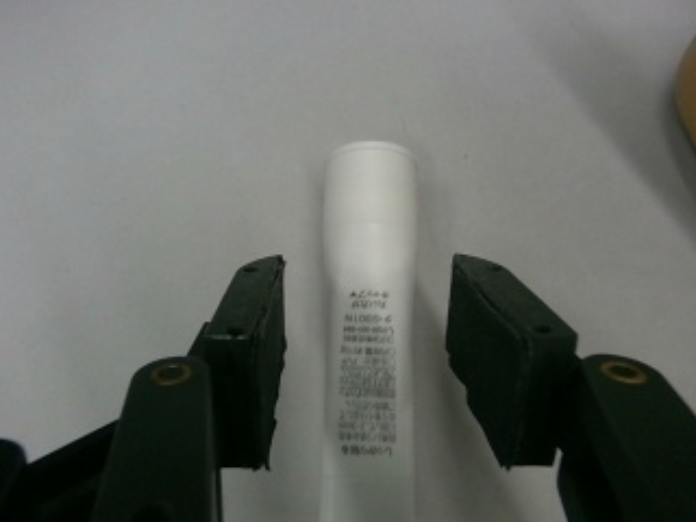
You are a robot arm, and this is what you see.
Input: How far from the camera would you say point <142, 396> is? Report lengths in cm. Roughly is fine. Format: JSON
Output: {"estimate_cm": 6}
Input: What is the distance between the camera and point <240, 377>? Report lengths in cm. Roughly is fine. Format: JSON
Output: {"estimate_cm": 7}
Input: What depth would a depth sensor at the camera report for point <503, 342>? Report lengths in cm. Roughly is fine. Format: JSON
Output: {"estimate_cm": 7}
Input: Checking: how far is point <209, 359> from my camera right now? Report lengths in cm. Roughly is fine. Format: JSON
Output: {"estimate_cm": 7}
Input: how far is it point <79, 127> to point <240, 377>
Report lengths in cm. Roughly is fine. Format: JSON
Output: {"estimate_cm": 12}
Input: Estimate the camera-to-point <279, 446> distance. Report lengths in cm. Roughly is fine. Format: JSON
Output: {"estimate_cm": 12}
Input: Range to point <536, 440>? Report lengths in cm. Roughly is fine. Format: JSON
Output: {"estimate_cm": 7}
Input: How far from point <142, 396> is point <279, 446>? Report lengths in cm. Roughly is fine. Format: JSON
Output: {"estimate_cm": 6}
